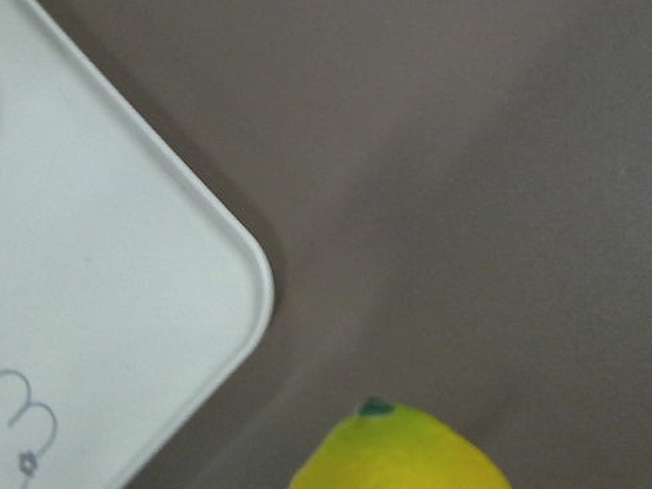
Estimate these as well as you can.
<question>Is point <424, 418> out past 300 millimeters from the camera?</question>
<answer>Nope.</answer>
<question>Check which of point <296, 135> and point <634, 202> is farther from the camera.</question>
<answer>Point <296, 135>.</answer>
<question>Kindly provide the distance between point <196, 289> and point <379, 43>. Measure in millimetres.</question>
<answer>131 millimeters.</answer>
